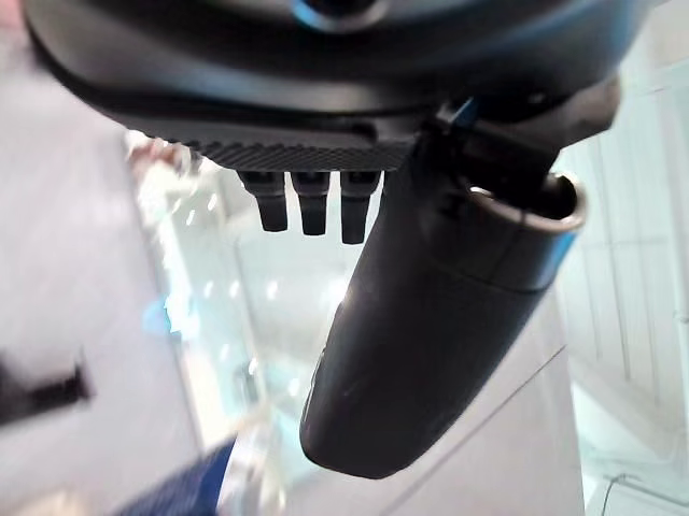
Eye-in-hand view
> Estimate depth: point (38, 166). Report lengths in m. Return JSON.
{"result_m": 0.463}
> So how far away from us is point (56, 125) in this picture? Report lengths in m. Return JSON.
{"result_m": 0.474}
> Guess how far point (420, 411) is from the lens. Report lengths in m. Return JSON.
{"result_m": 0.080}
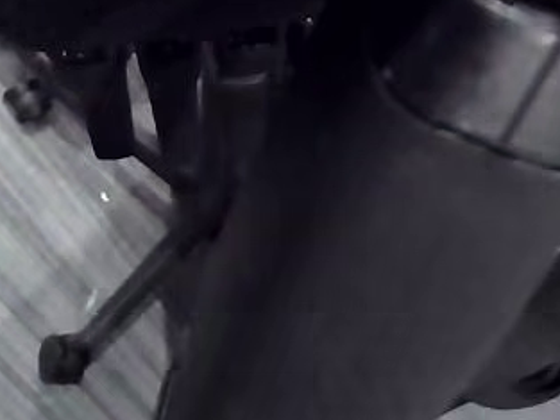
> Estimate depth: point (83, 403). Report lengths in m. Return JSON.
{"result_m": 0.754}
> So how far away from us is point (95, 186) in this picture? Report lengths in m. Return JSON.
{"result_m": 0.804}
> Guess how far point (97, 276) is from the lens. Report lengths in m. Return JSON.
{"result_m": 0.797}
